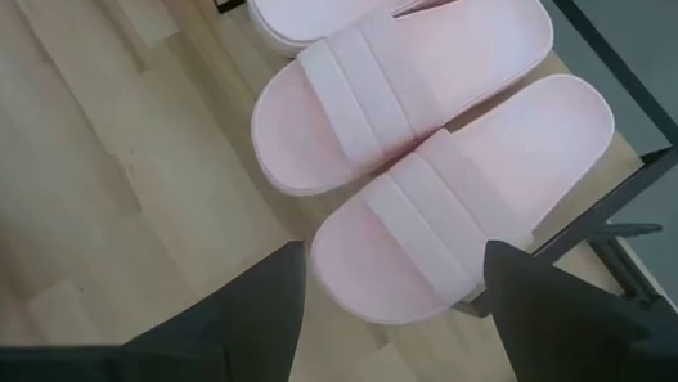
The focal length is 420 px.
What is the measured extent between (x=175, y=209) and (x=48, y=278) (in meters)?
0.137

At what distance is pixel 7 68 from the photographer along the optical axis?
18.65 inches

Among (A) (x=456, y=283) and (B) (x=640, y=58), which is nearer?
(A) (x=456, y=283)

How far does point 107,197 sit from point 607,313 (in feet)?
1.571

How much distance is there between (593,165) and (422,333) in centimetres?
24.2

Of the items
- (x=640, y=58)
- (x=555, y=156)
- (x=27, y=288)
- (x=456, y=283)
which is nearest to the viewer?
(x=456, y=283)

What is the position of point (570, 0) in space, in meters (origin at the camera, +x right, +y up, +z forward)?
(0.889, 0.731, 1.529)

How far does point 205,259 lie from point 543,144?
33.9cm

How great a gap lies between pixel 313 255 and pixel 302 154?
0.227ft

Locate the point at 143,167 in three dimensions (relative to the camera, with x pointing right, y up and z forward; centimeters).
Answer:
(-20.8, 2.5, 45.8)

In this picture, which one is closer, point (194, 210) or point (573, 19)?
point (194, 210)

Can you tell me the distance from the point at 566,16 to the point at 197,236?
1.634 m

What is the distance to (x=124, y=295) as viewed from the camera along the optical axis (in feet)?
1.415

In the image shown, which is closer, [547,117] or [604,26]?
[547,117]

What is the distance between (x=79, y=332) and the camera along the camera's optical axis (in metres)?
0.422

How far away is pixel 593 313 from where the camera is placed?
66 millimetres

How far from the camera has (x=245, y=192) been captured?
1.504ft

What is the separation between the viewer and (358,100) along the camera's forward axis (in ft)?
0.883

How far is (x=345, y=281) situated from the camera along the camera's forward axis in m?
0.266

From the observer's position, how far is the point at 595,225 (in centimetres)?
26.7

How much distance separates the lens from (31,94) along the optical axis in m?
0.469

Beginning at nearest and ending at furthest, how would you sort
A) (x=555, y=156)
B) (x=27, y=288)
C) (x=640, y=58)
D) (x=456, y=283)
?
(x=456, y=283)
(x=555, y=156)
(x=27, y=288)
(x=640, y=58)

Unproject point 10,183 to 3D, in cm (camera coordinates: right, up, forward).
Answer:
(-33.8, 0.8, 44.9)
